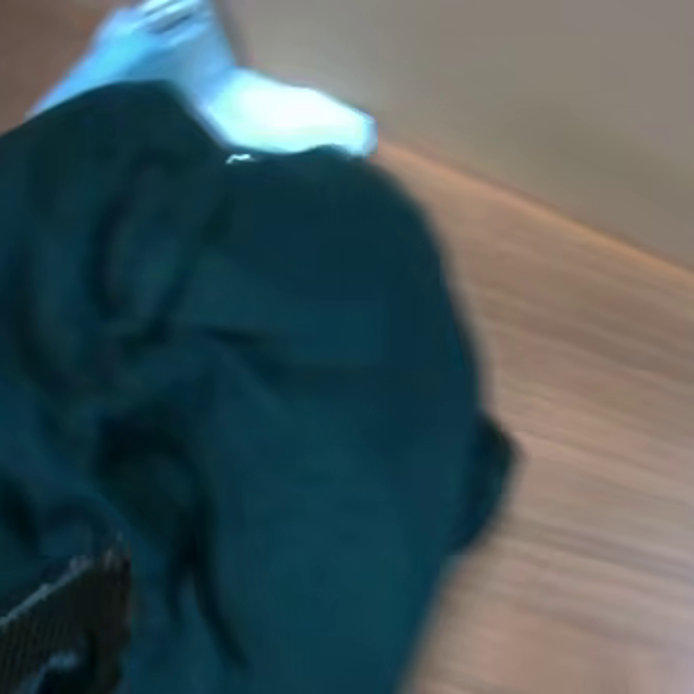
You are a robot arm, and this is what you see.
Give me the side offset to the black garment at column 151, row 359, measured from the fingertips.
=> Left by 124 millimeters.
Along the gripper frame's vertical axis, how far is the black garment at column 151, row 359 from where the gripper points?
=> Down by 50 millimeters.
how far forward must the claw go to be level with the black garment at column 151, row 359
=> About 168 millimeters.
